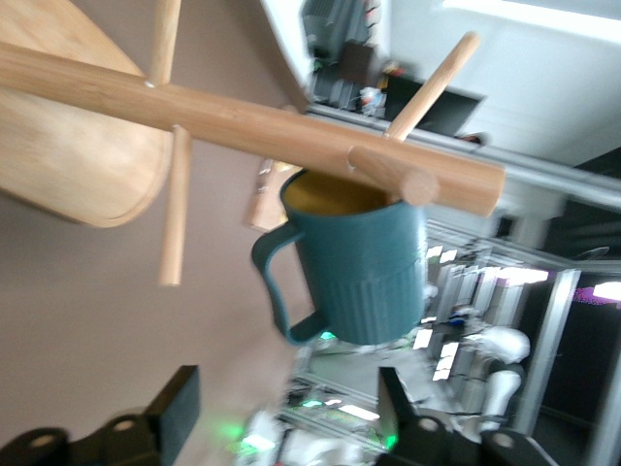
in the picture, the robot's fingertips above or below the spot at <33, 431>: above
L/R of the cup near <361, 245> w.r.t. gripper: right
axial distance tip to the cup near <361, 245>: 1.1 in
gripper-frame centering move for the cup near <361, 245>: right 1.3 in, then up 2.2 in
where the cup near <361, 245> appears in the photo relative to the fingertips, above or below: above
